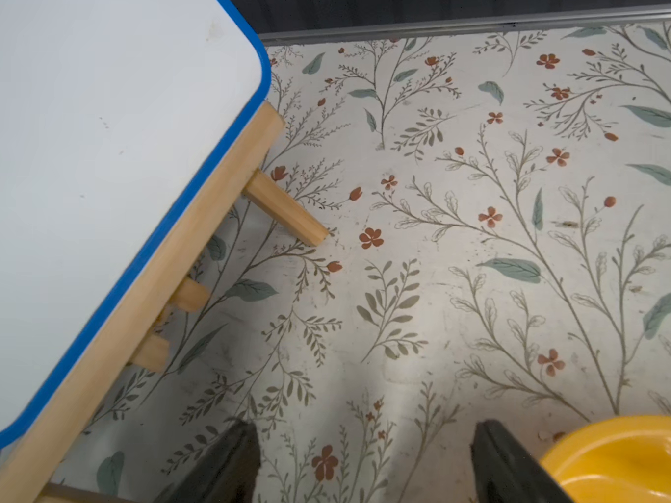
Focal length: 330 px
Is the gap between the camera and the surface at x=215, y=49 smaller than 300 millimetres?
yes

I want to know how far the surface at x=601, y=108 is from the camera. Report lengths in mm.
about 215 millimetres

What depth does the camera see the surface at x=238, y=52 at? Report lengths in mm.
about 176 millimetres

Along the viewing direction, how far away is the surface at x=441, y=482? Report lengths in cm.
about 15.4 centimetres

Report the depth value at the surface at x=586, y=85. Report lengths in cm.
about 22.7 centimetres

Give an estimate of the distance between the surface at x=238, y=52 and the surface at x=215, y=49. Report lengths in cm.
about 1.2 centimetres

